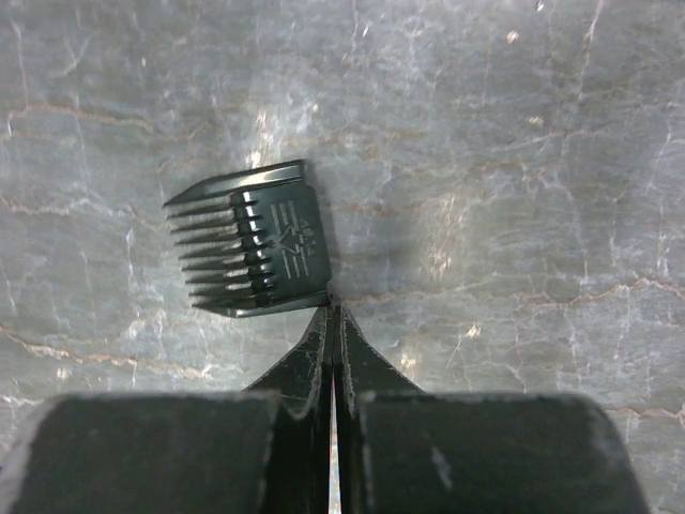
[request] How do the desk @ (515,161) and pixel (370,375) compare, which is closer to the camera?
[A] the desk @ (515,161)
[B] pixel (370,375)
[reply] [B] pixel (370,375)
